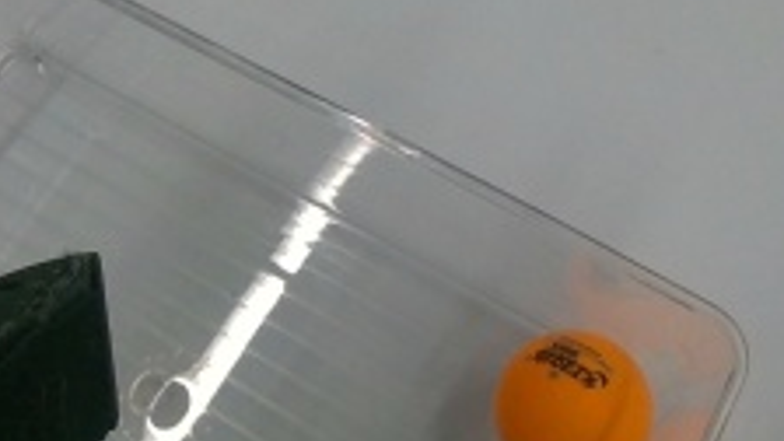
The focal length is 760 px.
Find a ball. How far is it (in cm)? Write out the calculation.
Position in the image: (575, 407)
Endpoints: (495, 411), (652, 411)
Size in pixels = 652 − 495 = 157 px
Actual size ≈ 3.9 cm
Distance from the camera = focal length × actual size ÷ size in pixels = 760 × 3.9 ÷ 157 = 18.9 cm
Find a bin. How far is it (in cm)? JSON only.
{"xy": [29, 162], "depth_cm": 26.7}
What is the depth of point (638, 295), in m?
0.238
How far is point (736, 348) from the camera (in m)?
0.231
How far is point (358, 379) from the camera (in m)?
0.233
